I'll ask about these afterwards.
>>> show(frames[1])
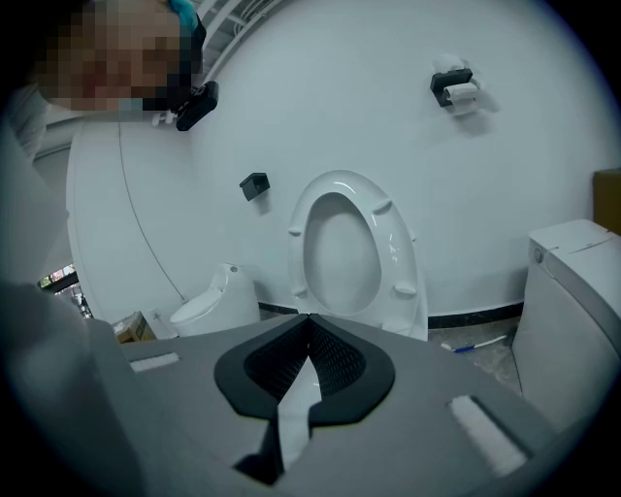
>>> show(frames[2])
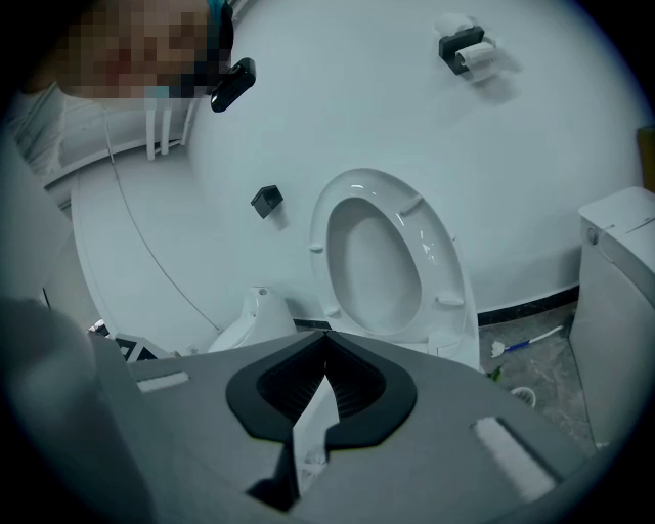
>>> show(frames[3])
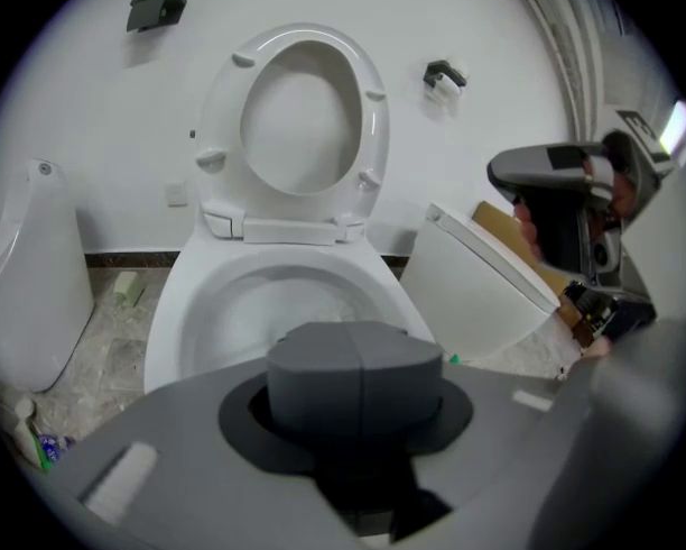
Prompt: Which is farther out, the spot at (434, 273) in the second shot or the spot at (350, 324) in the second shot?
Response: spot at (350, 324) in the second shot

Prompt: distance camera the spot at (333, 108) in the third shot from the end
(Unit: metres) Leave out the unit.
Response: 0.54

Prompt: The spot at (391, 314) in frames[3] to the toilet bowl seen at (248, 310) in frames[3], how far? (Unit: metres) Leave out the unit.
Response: 0.28

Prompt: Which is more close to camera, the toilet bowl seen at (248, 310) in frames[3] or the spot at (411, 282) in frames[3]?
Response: toilet bowl seen at (248, 310) in frames[3]

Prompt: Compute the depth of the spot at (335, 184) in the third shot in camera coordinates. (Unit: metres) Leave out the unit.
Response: 0.28

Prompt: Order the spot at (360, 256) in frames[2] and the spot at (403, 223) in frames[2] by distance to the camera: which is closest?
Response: spot at (403, 223) in frames[2]

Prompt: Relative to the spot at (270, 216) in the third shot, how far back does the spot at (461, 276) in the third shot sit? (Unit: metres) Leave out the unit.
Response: 0.31

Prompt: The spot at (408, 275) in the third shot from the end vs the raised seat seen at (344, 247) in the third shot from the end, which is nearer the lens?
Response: spot at (408, 275) in the third shot from the end

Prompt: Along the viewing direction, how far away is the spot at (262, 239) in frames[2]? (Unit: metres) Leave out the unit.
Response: 1.13

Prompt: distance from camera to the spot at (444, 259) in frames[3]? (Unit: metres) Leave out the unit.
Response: 0.66

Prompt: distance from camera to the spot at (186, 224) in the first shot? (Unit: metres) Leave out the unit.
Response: 1.34

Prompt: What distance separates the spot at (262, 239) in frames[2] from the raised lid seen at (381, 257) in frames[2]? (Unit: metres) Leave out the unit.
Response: 1.01

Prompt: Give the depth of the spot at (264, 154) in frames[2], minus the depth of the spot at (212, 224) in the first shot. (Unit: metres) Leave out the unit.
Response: -0.64

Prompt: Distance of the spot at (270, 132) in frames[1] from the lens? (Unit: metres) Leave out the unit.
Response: 0.75

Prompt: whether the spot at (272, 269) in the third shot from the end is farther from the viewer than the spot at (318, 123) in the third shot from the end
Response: Yep.

